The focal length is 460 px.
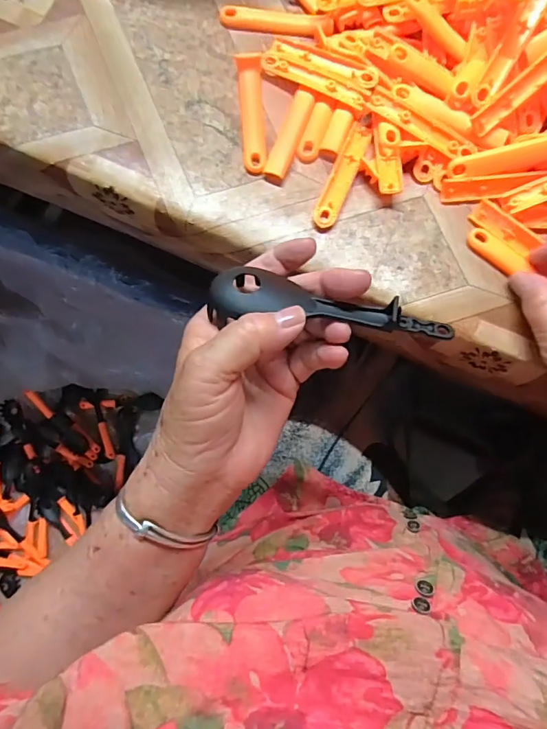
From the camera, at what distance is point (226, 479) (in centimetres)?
24.2

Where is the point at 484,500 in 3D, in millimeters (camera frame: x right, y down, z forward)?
(223, 144, 481)

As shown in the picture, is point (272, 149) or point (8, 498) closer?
point (272, 149)

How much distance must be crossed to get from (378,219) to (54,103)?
0.225m

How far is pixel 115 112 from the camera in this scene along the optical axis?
29.9 cm

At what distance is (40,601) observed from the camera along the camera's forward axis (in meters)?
0.260

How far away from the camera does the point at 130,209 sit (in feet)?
0.995

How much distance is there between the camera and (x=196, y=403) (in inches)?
8.49

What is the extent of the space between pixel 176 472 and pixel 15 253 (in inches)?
20.72

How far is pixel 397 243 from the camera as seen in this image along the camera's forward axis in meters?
0.289

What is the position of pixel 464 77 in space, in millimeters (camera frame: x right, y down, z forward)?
(117, -176, 279)

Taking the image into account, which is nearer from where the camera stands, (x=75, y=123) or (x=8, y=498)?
(x=75, y=123)

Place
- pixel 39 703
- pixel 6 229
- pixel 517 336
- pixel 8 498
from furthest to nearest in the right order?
pixel 8 498 → pixel 6 229 → pixel 517 336 → pixel 39 703

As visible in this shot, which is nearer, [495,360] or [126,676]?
[126,676]

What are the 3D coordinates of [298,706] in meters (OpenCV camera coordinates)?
(0.011, 0.150, 0.201)

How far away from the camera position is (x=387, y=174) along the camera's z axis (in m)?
0.285

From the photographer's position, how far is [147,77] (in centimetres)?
30.4

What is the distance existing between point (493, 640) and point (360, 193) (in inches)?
11.16

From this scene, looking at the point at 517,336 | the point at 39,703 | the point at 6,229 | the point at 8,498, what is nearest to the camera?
the point at 39,703

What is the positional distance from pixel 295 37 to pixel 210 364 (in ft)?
0.817

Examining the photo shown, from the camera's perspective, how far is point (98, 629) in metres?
0.251

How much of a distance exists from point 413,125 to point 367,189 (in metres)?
0.047

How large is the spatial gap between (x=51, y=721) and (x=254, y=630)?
0.089 metres
